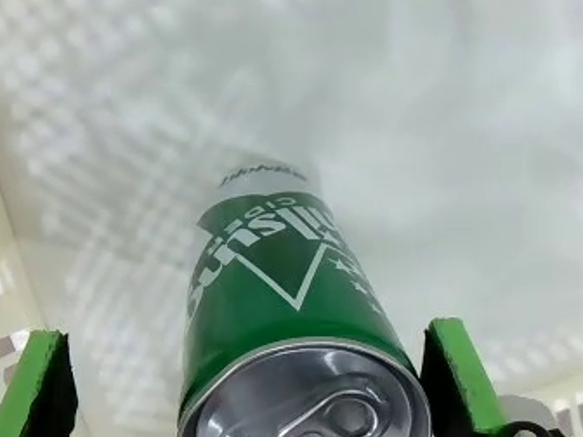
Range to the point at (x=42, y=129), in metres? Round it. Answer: 0.23 m.
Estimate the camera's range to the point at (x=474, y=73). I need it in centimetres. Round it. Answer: 23 cm.
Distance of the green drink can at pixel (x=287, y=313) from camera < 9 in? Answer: Yes.
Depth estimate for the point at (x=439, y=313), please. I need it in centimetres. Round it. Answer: 26 cm.
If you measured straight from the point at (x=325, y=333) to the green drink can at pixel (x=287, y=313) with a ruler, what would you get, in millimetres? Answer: 11 mm.
